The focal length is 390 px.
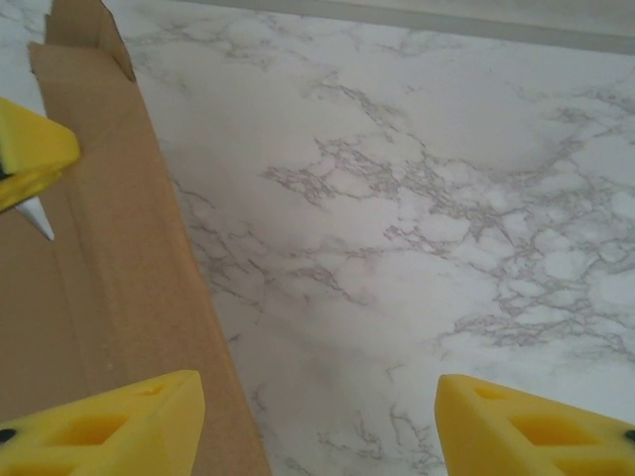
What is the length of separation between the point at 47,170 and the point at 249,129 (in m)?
0.195

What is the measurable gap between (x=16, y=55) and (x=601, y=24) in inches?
22.20

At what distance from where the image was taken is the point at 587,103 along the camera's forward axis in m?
0.330

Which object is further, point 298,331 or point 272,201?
point 272,201

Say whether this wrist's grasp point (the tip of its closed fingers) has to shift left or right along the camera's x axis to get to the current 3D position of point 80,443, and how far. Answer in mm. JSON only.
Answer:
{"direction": "left", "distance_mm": 44}

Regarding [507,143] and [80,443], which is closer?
[80,443]

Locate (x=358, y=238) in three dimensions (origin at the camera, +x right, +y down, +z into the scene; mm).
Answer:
(34, -2, 318)

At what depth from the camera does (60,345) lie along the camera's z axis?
314mm

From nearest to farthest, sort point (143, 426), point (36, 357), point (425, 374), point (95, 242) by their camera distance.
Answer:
point (143, 426)
point (95, 242)
point (425, 374)
point (36, 357)

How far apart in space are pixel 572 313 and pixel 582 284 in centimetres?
2.5

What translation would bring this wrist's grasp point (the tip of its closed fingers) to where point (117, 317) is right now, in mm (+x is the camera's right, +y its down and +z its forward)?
(-91, -1, 83)

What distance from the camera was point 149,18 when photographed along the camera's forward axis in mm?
393

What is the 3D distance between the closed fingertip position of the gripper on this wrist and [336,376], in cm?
21.1

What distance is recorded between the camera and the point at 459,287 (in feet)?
0.989

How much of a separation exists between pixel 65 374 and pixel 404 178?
31.7cm

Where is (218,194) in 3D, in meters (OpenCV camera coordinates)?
(-0.085, -0.040, 0.338)

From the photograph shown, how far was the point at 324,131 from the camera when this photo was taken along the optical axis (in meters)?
0.344

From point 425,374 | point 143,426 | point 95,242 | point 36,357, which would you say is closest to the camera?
point 143,426

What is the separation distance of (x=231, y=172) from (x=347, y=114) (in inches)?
4.51

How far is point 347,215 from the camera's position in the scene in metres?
0.324

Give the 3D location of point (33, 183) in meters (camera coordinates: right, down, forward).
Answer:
(-0.135, -0.027, 0.184)

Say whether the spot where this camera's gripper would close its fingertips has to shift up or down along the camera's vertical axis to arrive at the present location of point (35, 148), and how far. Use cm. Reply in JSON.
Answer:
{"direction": "up", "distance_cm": 7.7}

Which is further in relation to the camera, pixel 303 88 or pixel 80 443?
pixel 303 88

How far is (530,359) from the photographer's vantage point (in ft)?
0.934

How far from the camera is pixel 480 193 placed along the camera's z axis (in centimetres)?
31.8

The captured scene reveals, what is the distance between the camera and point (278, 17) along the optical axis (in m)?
0.379

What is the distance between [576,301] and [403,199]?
0.151 meters
